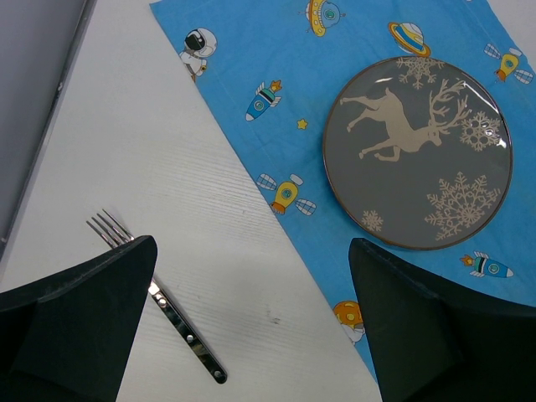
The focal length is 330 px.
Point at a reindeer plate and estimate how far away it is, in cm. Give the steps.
Pixel: (417, 146)
Endpoints: (381, 62), (453, 243)
Apparent size = sqrt((453 - 381)^2 + (243 - 62)^2) = 195 px
True size: about 21.1 cm
Distance = focal length * true size / apparent size = 330 * 21.1 / 195 = 35.7 cm
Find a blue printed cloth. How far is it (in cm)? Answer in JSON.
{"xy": [270, 64], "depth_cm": 36.7}
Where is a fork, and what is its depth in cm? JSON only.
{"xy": [112, 232], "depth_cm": 34.4}
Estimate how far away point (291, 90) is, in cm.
36.5
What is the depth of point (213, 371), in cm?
32.8
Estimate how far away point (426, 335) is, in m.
0.078
